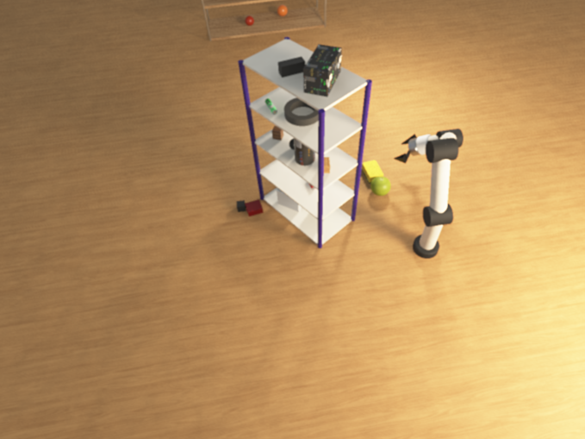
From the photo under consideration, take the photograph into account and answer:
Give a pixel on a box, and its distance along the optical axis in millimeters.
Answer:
(322, 70), 1019 millimeters

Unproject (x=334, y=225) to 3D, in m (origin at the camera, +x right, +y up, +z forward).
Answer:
(0.163, -0.023, 1.559)

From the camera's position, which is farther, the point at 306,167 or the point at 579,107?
the point at 579,107

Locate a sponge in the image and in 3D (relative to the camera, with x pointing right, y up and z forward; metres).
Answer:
[371,170], at (0.331, 0.206, 1.692)

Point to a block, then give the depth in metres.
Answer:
[291,66], 1.119 metres

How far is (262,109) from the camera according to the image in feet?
4.247

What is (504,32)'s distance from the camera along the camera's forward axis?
2404 millimetres

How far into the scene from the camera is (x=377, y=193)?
1615 mm

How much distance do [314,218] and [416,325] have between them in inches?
21.56

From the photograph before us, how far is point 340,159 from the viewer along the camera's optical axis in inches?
53.28

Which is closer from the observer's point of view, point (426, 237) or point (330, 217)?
point (426, 237)

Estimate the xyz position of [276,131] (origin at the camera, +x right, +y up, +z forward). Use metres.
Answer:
(-0.053, 0.303, 1.396)

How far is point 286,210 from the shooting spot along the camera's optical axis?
1616 mm

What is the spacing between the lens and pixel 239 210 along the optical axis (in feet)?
5.320

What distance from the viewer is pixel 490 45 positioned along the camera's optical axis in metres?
2.322

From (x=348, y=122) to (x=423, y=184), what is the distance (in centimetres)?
60.0

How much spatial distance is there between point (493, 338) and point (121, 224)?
140.1 cm

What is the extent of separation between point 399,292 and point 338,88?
70.9 centimetres

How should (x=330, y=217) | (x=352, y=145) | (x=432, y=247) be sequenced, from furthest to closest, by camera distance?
(x=352, y=145)
(x=330, y=217)
(x=432, y=247)

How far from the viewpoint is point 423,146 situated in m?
1.520
